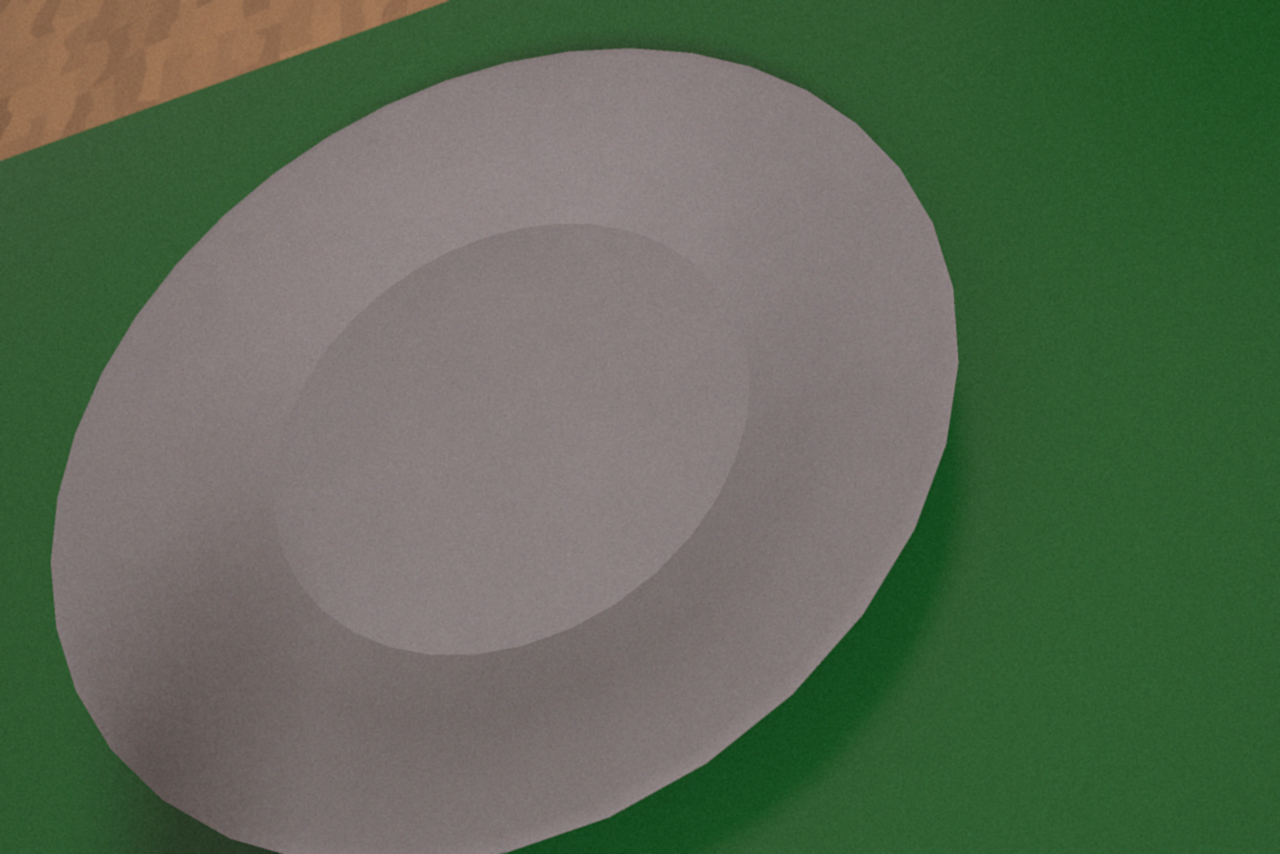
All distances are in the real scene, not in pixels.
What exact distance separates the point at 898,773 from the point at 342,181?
20.7 centimetres

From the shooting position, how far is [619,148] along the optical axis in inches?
10.83

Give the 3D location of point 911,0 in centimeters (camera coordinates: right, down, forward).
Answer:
(7.4, -11.6, 29.2)

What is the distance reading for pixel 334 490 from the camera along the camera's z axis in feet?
0.822

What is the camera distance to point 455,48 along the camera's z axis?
0.340 m

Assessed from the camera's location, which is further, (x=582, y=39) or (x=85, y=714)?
(x=582, y=39)

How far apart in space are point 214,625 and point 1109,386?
0.192 m

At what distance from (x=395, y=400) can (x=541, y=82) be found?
3.72 inches

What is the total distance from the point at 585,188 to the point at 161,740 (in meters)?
0.161

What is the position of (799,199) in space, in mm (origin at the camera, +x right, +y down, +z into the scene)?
(36, -52, 244)

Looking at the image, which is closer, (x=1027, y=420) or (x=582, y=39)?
(x=1027, y=420)

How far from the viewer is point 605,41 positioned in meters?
0.321

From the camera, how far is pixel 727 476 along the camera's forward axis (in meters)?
0.223

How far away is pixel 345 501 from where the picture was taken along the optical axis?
0.813ft

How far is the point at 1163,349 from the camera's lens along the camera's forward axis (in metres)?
0.215

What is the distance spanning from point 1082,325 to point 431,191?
0.167 meters

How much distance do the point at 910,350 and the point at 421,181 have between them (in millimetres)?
147

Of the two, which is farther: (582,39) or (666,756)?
(582,39)

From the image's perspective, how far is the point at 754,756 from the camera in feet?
0.638

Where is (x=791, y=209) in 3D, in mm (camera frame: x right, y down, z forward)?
(35, -50, 245)

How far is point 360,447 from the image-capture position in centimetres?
25.6

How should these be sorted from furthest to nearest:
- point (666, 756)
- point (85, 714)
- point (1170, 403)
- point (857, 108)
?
point (857, 108)
point (85, 714)
point (1170, 403)
point (666, 756)

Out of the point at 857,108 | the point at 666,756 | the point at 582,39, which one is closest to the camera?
the point at 666,756
